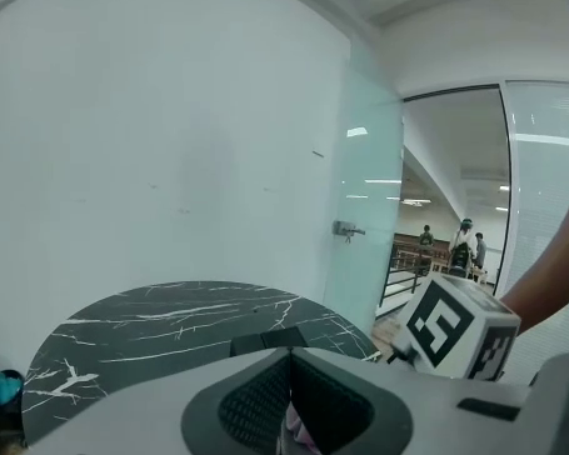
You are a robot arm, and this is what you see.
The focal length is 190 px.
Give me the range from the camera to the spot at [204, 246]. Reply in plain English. 76cm or so.
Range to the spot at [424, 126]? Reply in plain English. 216cm or so.
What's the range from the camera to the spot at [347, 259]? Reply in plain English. It's 122cm away.
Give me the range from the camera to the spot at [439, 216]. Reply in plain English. 383cm, roughly.
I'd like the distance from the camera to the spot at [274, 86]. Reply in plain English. Around 88cm.
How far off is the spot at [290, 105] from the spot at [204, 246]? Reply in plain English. Best guess: 83cm.
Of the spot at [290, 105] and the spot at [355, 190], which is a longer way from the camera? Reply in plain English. The spot at [355, 190] is farther.
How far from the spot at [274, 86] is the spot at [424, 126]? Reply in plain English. About 245cm, straight-line.
